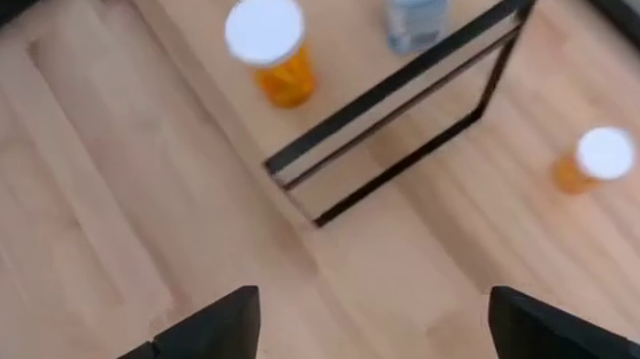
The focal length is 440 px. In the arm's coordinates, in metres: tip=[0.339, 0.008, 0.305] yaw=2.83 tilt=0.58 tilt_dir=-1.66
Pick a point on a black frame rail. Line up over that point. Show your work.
Black frame rail: pixel (513, 8)
Going straight down, the gripper lands at: (397, 313)
Gap right in the picture ≈ 0.079 m
Gap up in the picture ≈ 0.182 m
Picture right, in the arm's axes = (cos(yaw), sin(yaw)) = (cos(2.83), sin(2.83)) = (-0.952, 0.307)
Picture up, in the arm's axes = (-sin(yaw), cos(yaw)) = (-0.307, -0.952)
Move = gap right * picture right + gap up * picture up = 0.079 * (-0.952, 0.307) + 0.182 * (-0.307, -0.952) = (-0.131, -0.149) m
Goal = tip + move = (0.339, 0.008) + (-0.131, -0.149) = (0.208, -0.141) m
Distance to move = sqrt((-0.131)^2 + (-0.149)^2) = 0.198 m
Lined up already (within 0.02 m)? 0.198 >= 0.02, so no
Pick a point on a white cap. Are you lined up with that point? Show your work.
White cap: pixel (266, 28)
Going straight down, the gripper lands at: (397, 313)
Gap right in the picture ≈ -0.066 m
Gap up in the picture ≈ 0.155 m
Picture right, in the arm's axes = (cos(yaw), sin(yaw)) = (cos(2.83), sin(2.83)) = (-0.952, 0.307)
Picture up, in the arm's axes = (-sin(yaw), cos(yaw)) = (-0.307, -0.952)
Move = gap right * picture right + gap up * picture up = -0.066 * (-0.952, 0.307) + 0.155 * (-0.307, -0.952) = (0.015, -0.168) m
Goal = tip + move = (0.339, 0.008) + (0.015, -0.168) = (0.354, -0.160) m
Distance to move = sqrt(0.015^2 + (-0.168)^2) = 0.169 m
Lined up (within 0.02 m)? 0.169 >= 0.02, so no
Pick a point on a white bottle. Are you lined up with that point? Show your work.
White bottle: pixel (427, 23)
Going straight down, the gripper lands at: (397, 313)
Gap right in the picture ≈ 0.025 m
Gap up in the picture ≈ 0.170 m
Picture right, in the arm's axes = (cos(yaw), sin(yaw)) = (cos(2.83), sin(2.83)) = (-0.952, 0.307)
Picture up, in the arm's axes = (-sin(yaw), cos(yaw)) = (-0.307, -0.952)
Move = gap right * picture right + gap up * picture up = 0.025 * (-0.952, 0.307) + 0.170 * (-0.307, -0.952) = (-0.076, -0.154) m
Goal = tip + move = (0.339, 0.008) + (-0.076, -0.154) = (0.263, -0.146) m
Distance to move = sqrt((-0.076)^2 + (-0.154)^2) = 0.172 m
Lined up (within 0.02 m)? 0.172 >= 0.02, so no
